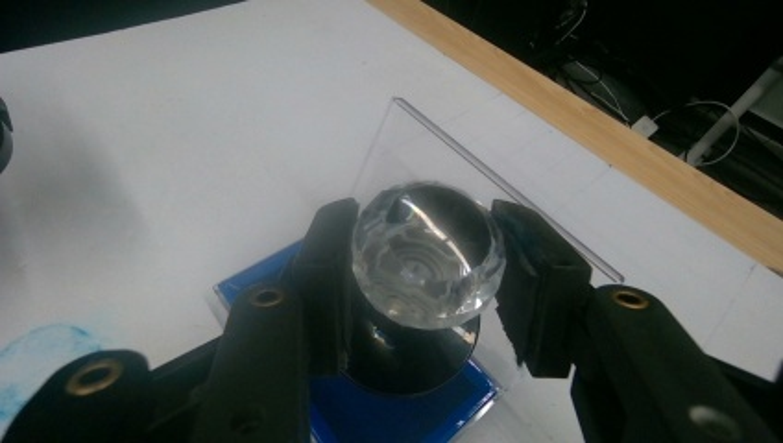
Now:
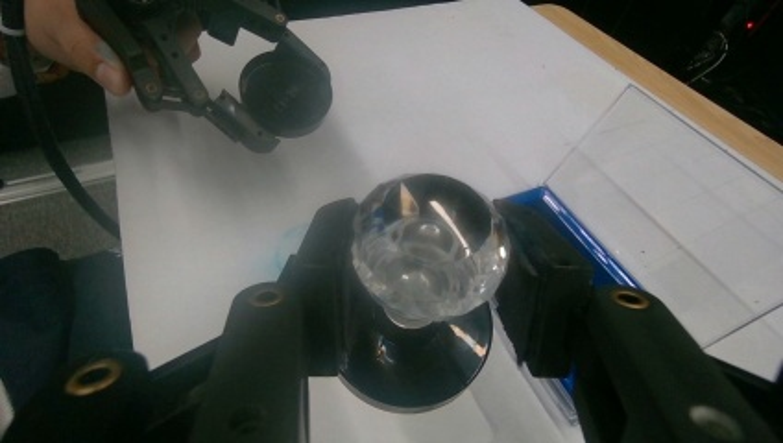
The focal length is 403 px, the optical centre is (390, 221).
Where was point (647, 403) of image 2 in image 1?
on the gripper
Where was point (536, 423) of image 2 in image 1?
out of view
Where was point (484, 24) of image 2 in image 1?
[301, 20]
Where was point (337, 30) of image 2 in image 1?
[115, 49]
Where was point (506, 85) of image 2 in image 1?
[321, 92]
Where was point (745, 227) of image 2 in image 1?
[566, 217]
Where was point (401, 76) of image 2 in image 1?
[193, 99]
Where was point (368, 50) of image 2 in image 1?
[153, 71]
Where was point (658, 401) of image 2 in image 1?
on the gripper
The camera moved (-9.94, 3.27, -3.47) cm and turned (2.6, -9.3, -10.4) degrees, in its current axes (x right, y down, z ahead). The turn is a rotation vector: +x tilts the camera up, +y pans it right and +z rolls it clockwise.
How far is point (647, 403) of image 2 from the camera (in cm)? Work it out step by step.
In image 1: it moves with the camera, so can't triangulate
Estimated depth ≈ 5.1 cm
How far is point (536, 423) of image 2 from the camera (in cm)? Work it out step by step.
In image 1: out of view, so can't triangulate
Estimated depth ≈ 20.1 cm
